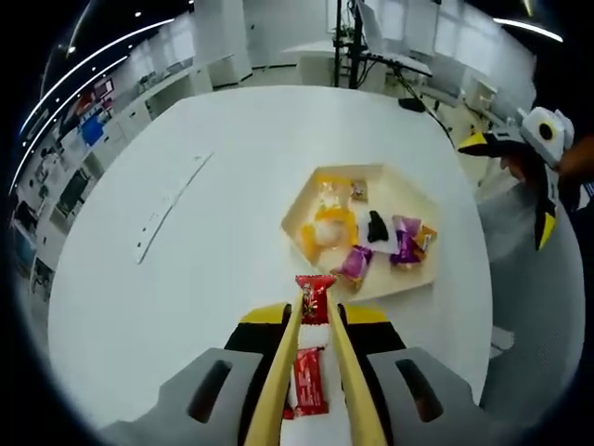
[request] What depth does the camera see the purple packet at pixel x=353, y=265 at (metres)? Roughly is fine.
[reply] Its depth is about 0.22 meters.
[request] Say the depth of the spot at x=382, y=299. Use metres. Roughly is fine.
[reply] It's roughly 0.21 meters from the lens.
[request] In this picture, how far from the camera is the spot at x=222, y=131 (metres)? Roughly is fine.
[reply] Maybe 0.45 meters.
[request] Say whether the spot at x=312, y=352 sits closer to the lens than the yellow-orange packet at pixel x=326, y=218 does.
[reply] Yes
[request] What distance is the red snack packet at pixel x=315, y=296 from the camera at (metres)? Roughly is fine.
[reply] Close to 0.13 meters.
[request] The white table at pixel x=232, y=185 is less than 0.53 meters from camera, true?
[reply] Yes
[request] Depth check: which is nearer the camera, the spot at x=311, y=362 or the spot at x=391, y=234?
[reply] The spot at x=311, y=362 is nearer.
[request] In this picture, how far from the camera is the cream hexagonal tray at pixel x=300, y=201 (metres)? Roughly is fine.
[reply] I'd say 0.26 meters.
